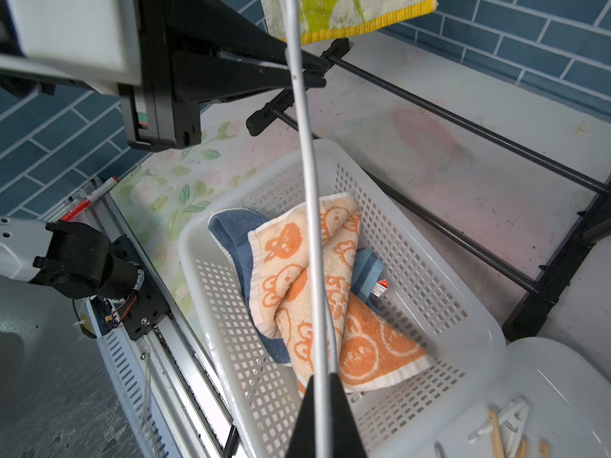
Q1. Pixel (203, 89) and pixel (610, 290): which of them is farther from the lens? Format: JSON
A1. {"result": "pixel (610, 290)"}

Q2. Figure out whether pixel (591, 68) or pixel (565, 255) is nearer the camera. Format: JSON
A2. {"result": "pixel (565, 255)"}

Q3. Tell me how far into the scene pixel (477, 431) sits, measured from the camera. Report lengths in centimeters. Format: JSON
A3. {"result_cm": 27.8}

